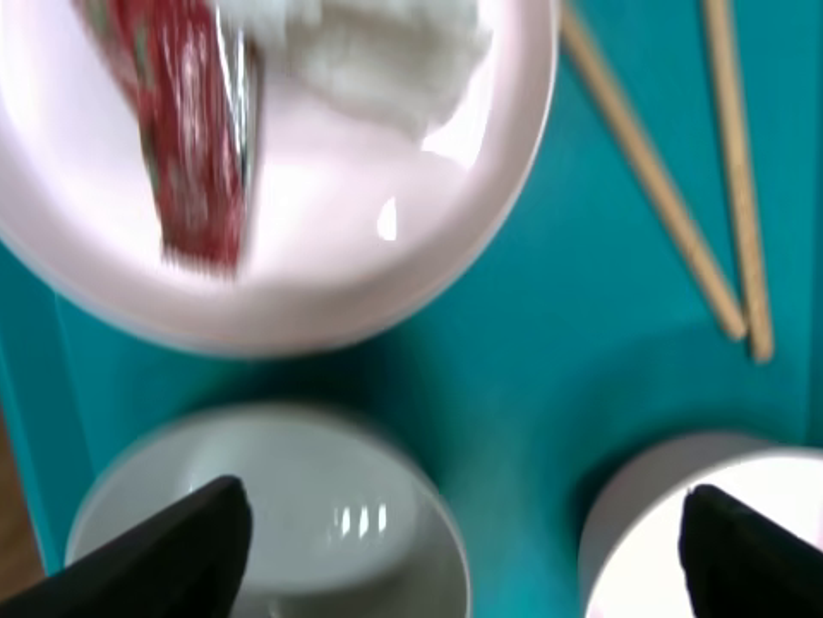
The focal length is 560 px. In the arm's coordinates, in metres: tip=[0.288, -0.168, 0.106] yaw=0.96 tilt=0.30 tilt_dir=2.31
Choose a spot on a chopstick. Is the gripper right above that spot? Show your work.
Chopstick: at (631, 136)
Where the gripper would land: (444, 353)
Offset right in the picture ≈ 0.064 m
Offset up in the picture ≈ 0.078 m
Picture right, in the arm's axes = (cos(yaw), sin(yaw)) = (cos(0.96), sin(0.96)) = (0.574, 0.819)
Picture up, in the arm's axes = (-sin(yaw), cos(yaw)) = (-0.819, 0.574)
Move = offset right · picture right + offset up · picture up = 0.064 · (0.574, 0.819) + 0.078 · (-0.819, 0.574) = (-0.027, 0.097) m
Target = tip + move = (0.288, -0.168) + (-0.027, 0.097) = (0.261, -0.071) m
Length of the move = √((-0.027)² + 0.097²) = 0.101 m
Lined up (within 0.02 m)? 0.101 ≥ 0.02, so no
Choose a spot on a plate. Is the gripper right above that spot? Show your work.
Plate: at (381, 212)
Where the gripper would land: (444, 353)
Offset right in the picture ≈ -0.022 m
Offset up in the picture ≈ 0.051 m
Picture right, in the arm's axes = (cos(yaw), sin(yaw)) = (cos(0.96), sin(0.96)) = (0.574, 0.819)
Picture up, in the arm's axes = (-sin(yaw), cos(yaw)) = (-0.819, 0.574)
Move = offset right · picture right + offset up · picture up = -0.022 · (0.574, 0.819) + 0.051 · (-0.819, 0.574) = (-0.054, 0.011) m
Target = tip + move = (0.288, -0.168) + (-0.054, 0.011) = (0.234, -0.157) m
Length of the move = √((-0.054)² + 0.011²) = 0.055 m
Lined up (within 0.02 m)? 0.055 ≥ 0.02, so no
